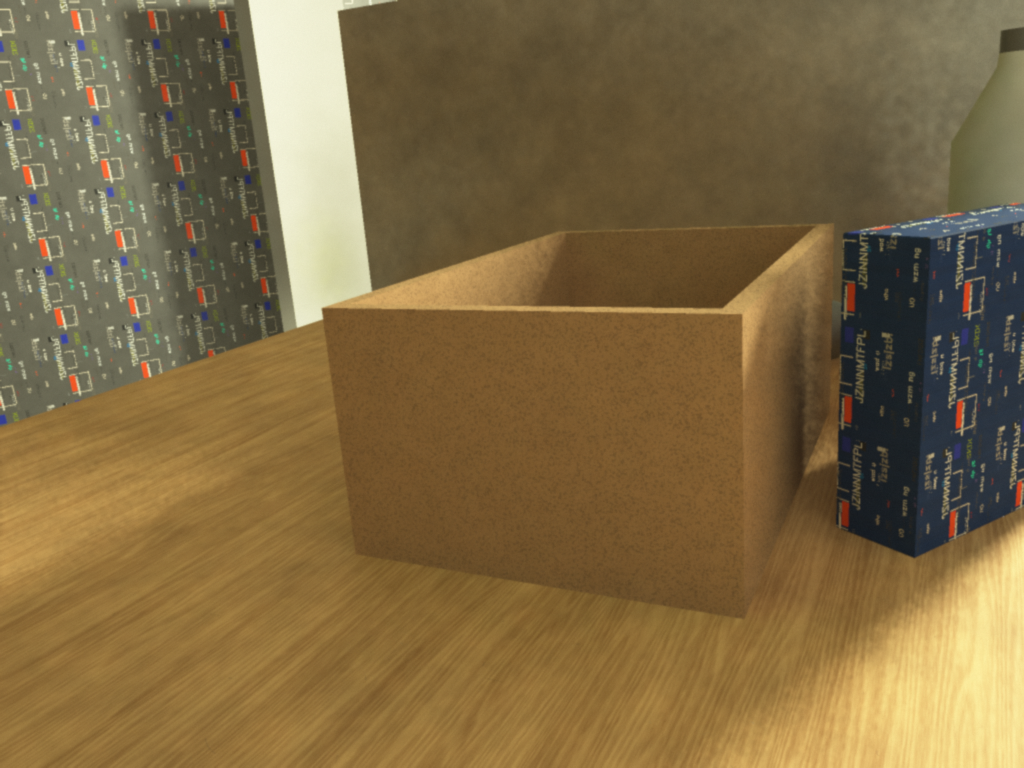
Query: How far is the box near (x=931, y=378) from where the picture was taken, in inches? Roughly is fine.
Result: 20 inches
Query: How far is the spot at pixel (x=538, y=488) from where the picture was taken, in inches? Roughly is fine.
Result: 20 inches
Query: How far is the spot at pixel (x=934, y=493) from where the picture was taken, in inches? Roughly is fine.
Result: 21 inches
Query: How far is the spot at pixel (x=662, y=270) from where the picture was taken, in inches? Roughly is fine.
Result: 32 inches
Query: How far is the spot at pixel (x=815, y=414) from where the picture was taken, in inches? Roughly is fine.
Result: 28 inches
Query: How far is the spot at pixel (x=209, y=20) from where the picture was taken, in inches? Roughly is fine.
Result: 126 inches
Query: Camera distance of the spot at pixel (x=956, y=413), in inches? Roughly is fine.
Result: 20 inches
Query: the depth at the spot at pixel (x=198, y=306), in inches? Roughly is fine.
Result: 132 inches
